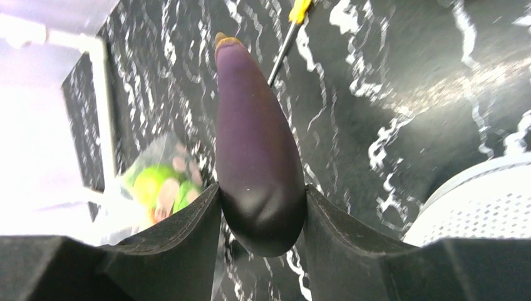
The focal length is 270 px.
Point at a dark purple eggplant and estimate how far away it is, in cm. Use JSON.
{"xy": [258, 167], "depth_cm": 12.6}
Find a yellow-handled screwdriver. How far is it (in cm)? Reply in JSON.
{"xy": [295, 19], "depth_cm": 30.6}
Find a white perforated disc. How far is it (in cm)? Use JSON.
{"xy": [478, 207], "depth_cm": 17.8}
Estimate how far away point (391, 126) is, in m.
0.268
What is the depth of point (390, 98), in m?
0.265
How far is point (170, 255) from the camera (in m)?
0.063
